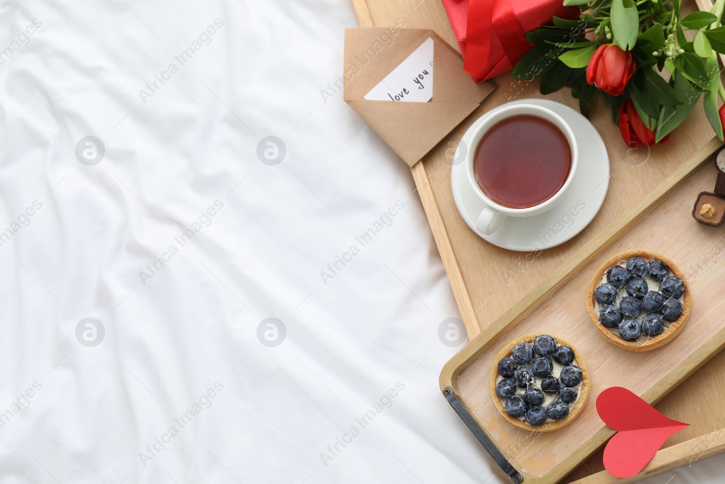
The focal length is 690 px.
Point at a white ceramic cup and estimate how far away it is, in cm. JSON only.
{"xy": [499, 210], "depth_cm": 67.0}
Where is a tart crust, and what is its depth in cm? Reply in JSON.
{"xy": [652, 340], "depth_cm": 64.0}
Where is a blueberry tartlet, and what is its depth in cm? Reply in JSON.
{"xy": [639, 300], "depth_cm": 65.6}
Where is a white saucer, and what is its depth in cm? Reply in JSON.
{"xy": [568, 203], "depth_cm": 71.0}
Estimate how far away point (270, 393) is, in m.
0.800
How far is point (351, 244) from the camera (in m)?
0.821
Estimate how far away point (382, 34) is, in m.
0.765
